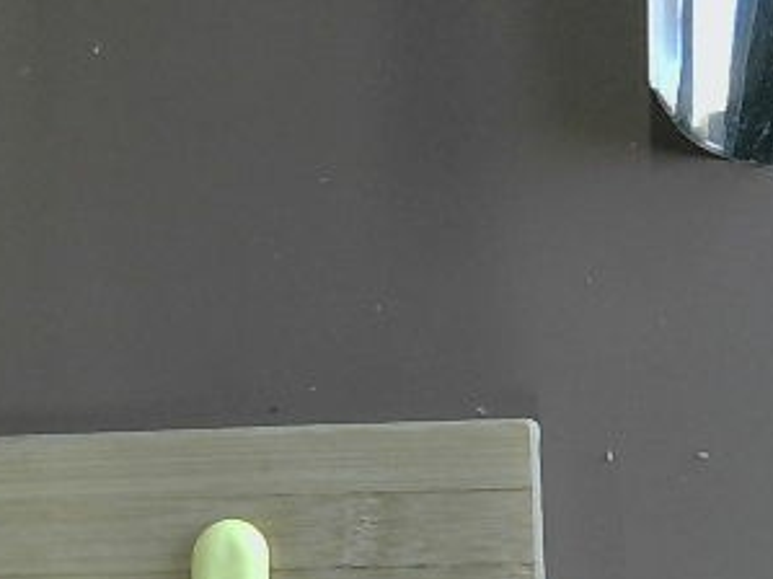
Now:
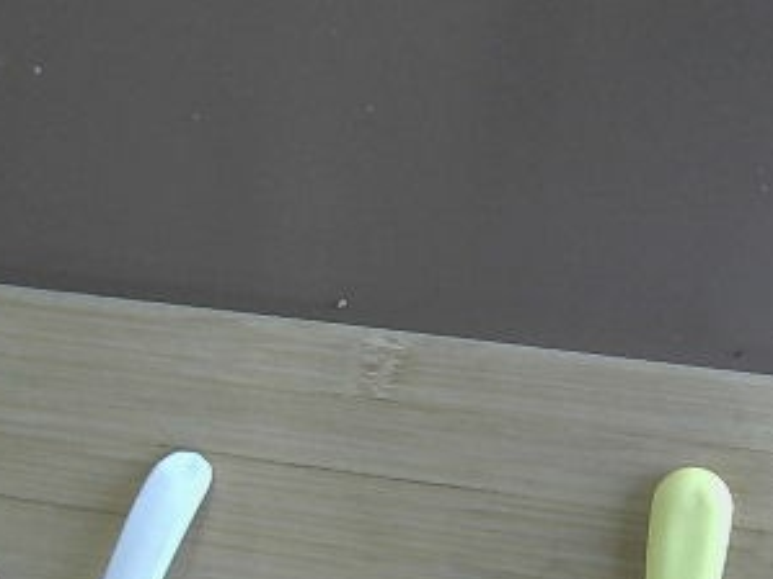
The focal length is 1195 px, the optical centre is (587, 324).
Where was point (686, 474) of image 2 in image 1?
[220, 527]
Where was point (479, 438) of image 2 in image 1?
[31, 525]
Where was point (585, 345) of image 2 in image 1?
[133, 424]
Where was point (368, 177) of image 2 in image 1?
out of view
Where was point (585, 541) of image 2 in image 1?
out of view
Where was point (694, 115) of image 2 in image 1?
[203, 199]
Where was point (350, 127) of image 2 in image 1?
out of view
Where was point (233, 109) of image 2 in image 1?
out of view
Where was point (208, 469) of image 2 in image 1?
out of view
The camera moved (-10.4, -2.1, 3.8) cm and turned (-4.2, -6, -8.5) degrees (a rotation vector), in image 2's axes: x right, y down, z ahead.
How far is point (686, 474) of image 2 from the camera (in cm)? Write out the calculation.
Same point in image 1: (220, 527)
Lens distortion: small
Without the rotation = (220, 527) rotated by (4.2, 6, 8.5) degrees = (337, 389)
Shift in x = 337 − 686 = -349 px
Pixels from centre = 337 − 587 = -250 px
Depth = (focal length × move right − pixels from centre × move ahead) / shift = (1195 × (-10.4) − (-250) × 3.8) / (-349) = (-12428 − (-950)) / (-349) = -11478 / (-349) = 32.9 cm
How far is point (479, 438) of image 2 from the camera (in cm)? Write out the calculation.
Same point in image 1: (31, 525)
Lens distortion: small
Without the rotation = (31, 525) rotated by (4.2, 6, 8.5) degrees = (164, 359)
Shift in x = 164 − 479 = -315 px
Pixels from centre = 164 − 587 = -423 px
Depth = (focal length × move right − pixels from centre × move ahead) / shift = (1195 × (-10.4) − (-423) × 3.8) / (-315) = (-12428 − (-1607.4)) / (-315) = -10820.6 / (-315) = 34.4 cm
